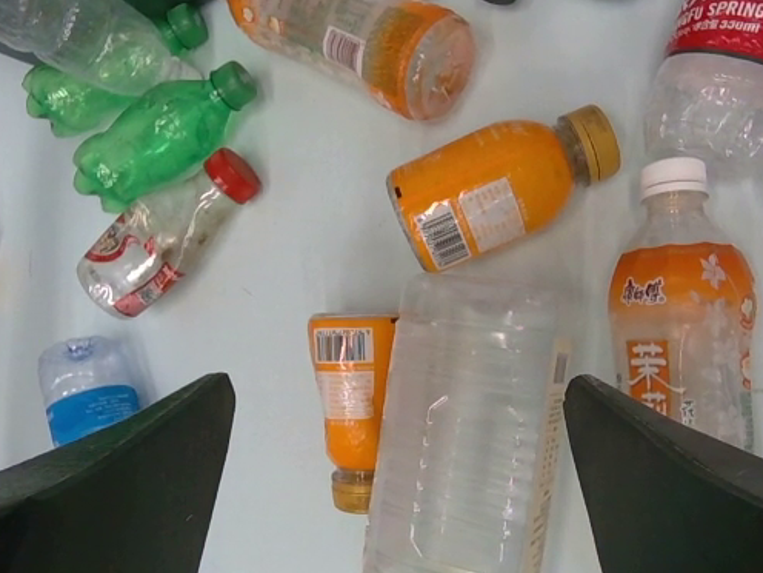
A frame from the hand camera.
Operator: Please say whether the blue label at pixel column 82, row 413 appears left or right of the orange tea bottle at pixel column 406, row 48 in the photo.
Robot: left
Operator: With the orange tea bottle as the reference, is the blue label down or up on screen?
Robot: down
